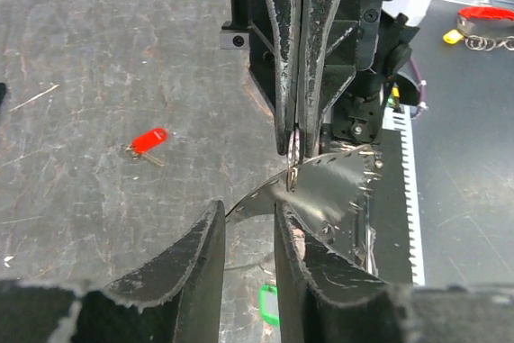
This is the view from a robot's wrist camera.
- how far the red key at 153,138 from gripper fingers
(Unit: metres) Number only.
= 0.379
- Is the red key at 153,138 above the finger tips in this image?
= yes
